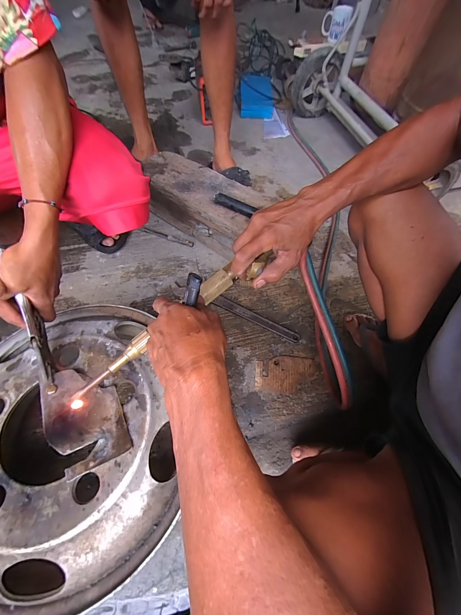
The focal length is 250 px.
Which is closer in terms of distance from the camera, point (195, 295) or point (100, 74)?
point (195, 295)

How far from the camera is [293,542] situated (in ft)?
0.449

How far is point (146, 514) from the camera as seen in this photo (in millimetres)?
327

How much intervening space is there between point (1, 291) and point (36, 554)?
32.9cm

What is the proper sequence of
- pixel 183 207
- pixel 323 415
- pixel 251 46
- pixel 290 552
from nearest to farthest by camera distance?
pixel 290 552, pixel 323 415, pixel 183 207, pixel 251 46

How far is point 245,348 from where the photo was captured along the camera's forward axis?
25.38 inches

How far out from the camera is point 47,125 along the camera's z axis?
1.129 feet

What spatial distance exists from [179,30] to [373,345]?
2.377 meters

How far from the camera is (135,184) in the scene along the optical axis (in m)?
0.407

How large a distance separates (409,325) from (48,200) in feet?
1.947

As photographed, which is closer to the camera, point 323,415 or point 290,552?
point 290,552

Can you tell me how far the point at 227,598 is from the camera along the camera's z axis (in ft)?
0.402

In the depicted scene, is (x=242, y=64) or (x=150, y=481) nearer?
(x=150, y=481)

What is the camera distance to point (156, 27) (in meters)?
1.679

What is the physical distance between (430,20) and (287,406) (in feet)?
4.235

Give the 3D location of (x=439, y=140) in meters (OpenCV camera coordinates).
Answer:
(0.270, -0.215, 0.316)

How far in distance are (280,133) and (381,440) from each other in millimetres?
1293

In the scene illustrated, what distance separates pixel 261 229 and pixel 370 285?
266 millimetres

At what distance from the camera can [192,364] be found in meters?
0.202

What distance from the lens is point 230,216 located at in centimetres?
64.9

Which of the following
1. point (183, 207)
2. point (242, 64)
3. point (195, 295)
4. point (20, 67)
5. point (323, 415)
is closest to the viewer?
point (195, 295)

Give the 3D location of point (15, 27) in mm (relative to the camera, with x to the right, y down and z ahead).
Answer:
(-268, -350, 306)

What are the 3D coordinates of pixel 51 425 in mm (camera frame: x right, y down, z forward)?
(-242, 159, 330)
